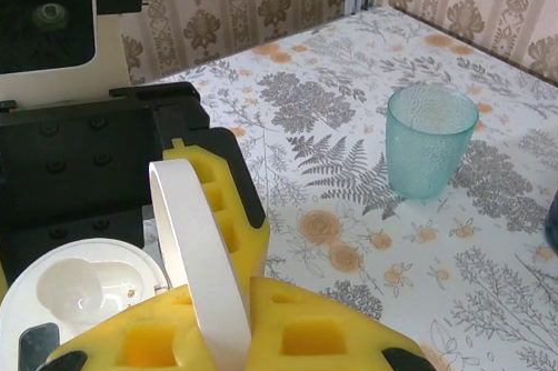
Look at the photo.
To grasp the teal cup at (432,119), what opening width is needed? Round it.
Looks like 7 centimeters.
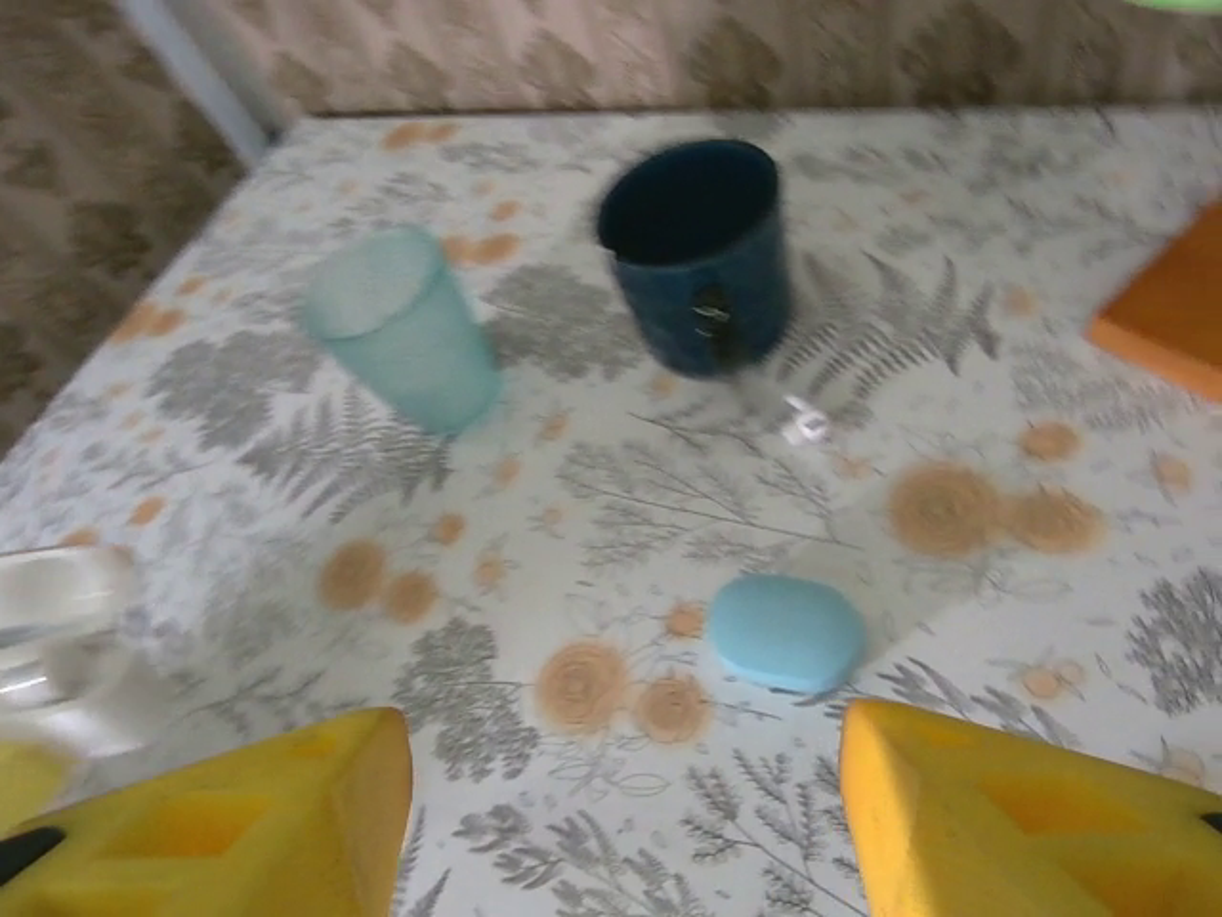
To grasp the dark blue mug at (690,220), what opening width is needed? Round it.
Looks like 8 centimeters.
